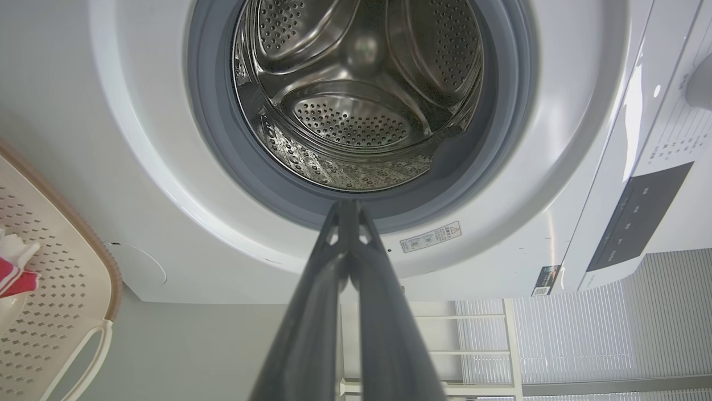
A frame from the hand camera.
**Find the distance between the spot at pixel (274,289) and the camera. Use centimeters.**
approx. 44.2 cm

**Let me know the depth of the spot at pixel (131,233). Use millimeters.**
approx. 400 mm

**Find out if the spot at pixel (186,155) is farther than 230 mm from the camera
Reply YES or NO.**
YES

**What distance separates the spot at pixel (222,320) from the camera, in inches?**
approx. 30.4 in

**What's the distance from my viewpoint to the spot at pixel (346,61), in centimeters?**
approx. 67.3 cm

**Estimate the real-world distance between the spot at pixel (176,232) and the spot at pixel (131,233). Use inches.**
approx. 3.1 in

